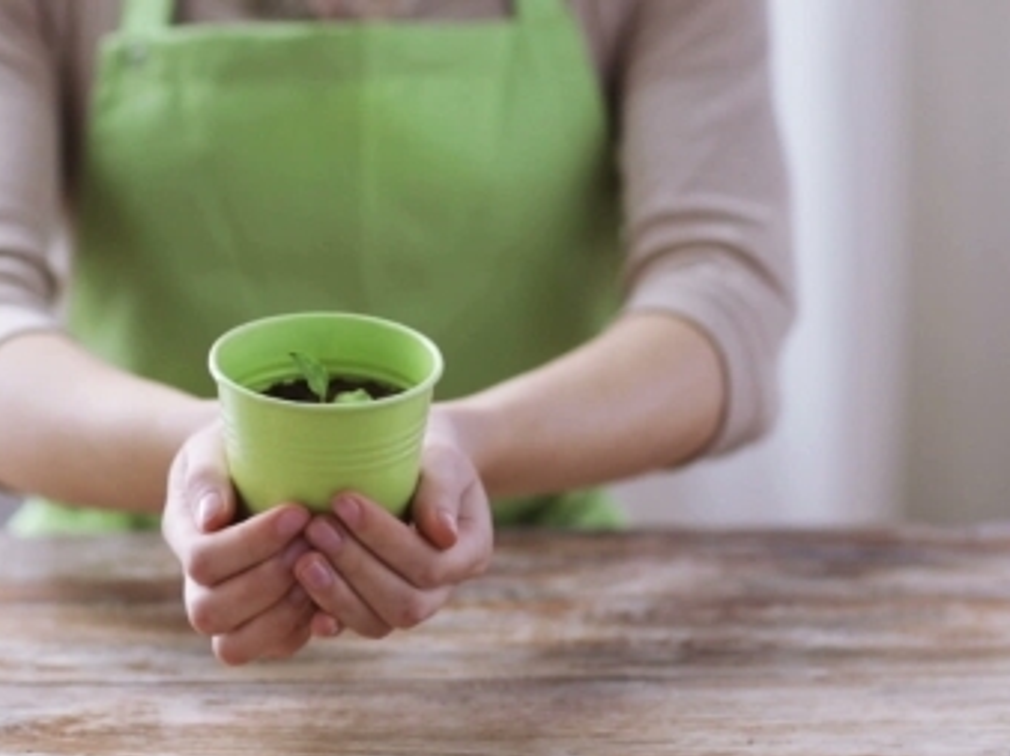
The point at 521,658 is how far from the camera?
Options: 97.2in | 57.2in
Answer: 57.2in
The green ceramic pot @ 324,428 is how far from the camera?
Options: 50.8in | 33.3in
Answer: 50.8in
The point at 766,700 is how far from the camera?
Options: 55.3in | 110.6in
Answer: 55.3in
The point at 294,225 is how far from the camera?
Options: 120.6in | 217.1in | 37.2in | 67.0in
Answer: 67.0in
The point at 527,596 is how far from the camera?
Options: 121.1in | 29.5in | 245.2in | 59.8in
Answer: 59.8in
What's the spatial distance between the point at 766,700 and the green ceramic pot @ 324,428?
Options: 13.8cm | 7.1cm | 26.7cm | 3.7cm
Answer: 26.7cm
